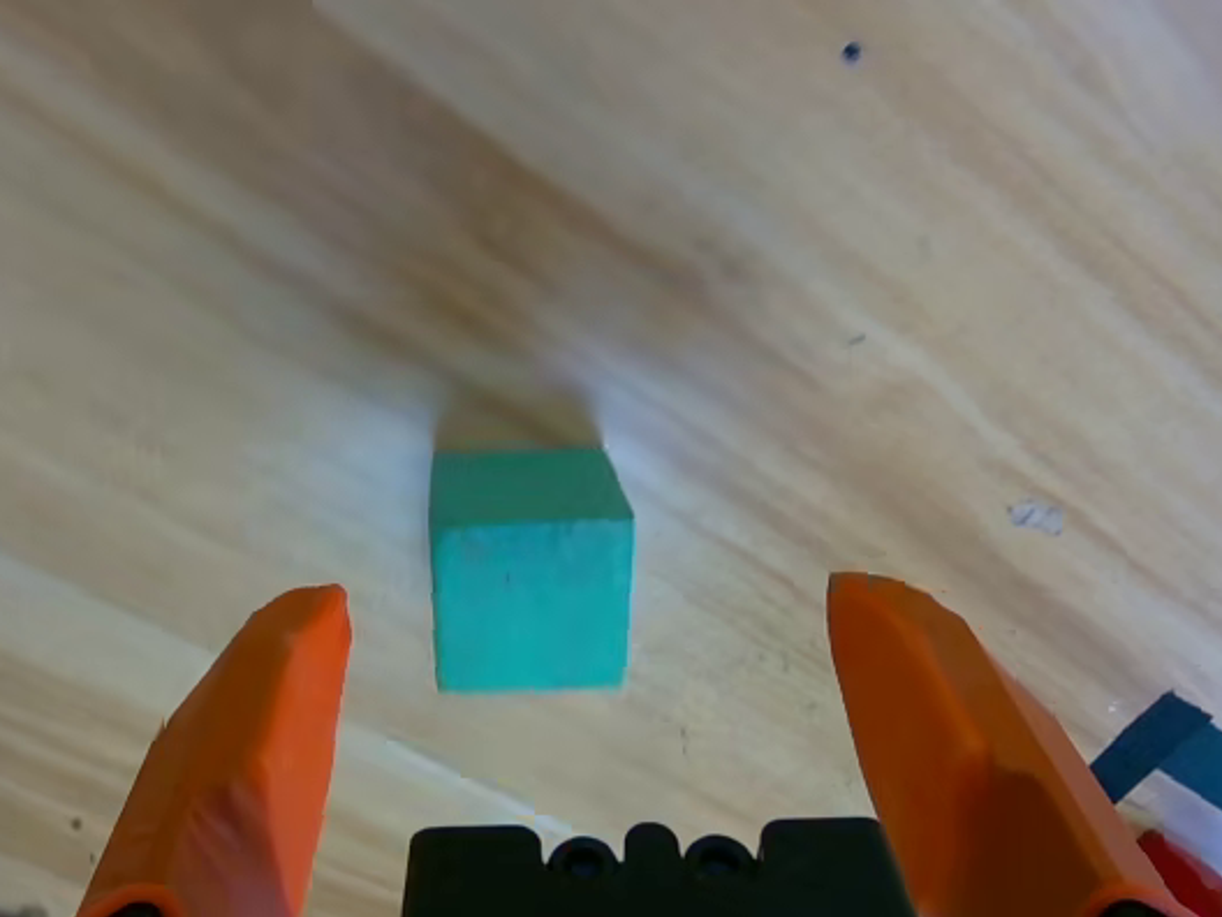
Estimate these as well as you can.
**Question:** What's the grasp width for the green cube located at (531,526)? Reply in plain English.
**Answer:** The width of the green cube located at (531,526) is 3.9 centimetres.

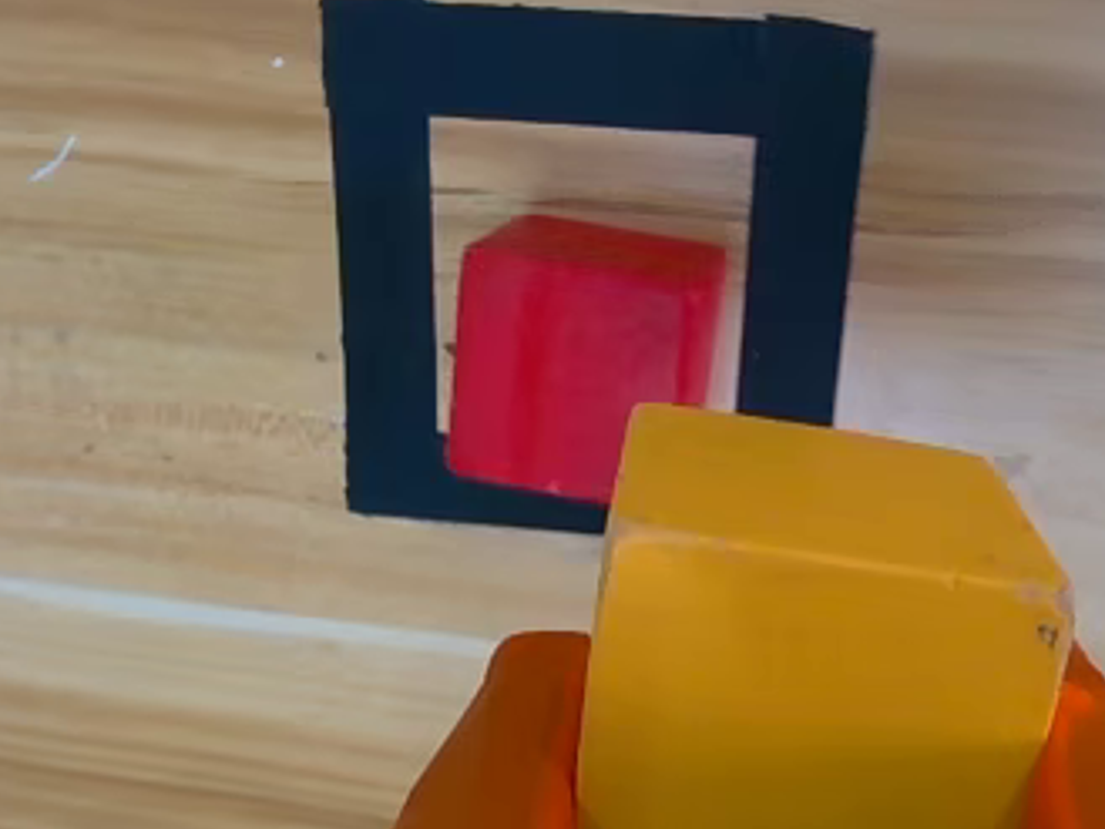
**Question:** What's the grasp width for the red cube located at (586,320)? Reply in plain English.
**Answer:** The width of the red cube located at (586,320) is 4.2 centimetres.

